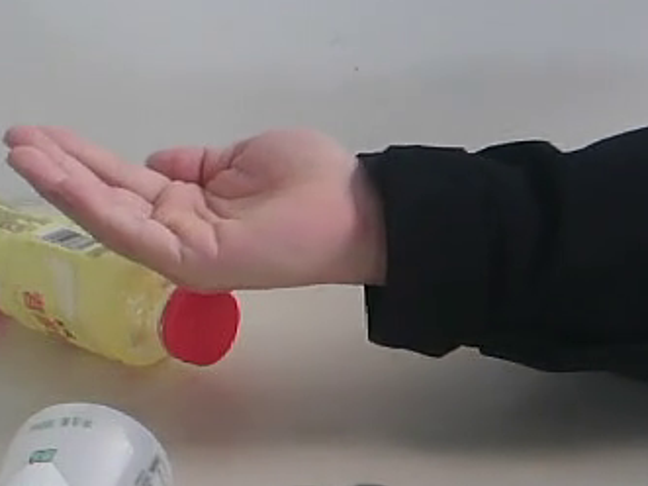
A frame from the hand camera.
The segment joining the surface at (502, 388) and the surface at (322, 245) has a length of 0.158 m.
Of the surface at (322, 245) and the surface at (635, 447), the shallower in depth is the surface at (322, 245).
Measured from the camera, the farther of the surface at (75, 234) and the surface at (394, 322) is the surface at (75, 234).
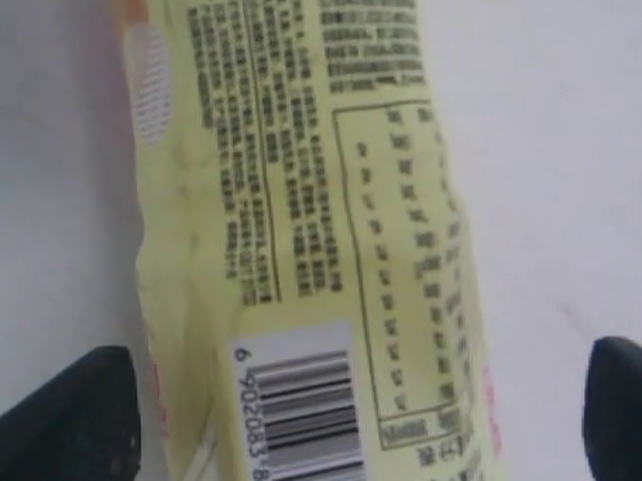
The segment joining the surface at (154, 169) and the surface at (608, 436) has a length of 0.084 m.
Of the surface at (435, 251) and the surface at (630, 24), the shallower in depth is the surface at (435, 251).
Measured from the camera, the farther of the surface at (113, 404) and the surface at (4, 302) is the surface at (4, 302).
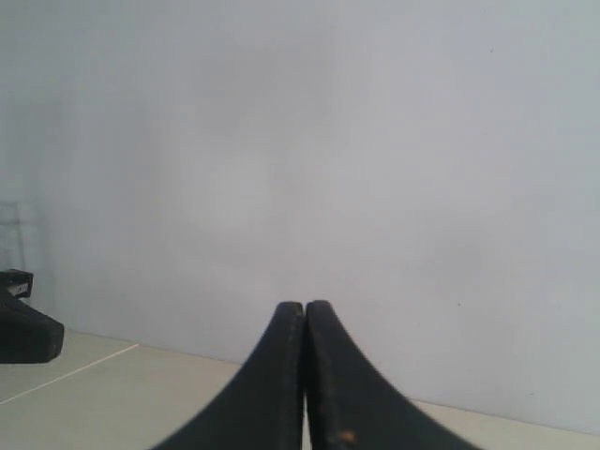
The segment joining the surface at (459, 327) and the surface at (244, 348) has a length of 0.425 m.
Of the surface at (262, 242) and the surface at (264, 436), the shallower in depth is the surface at (264, 436).
Measured from the camera, the farther of the surface at (201, 50) and the surface at (67, 64) is the surface at (67, 64).
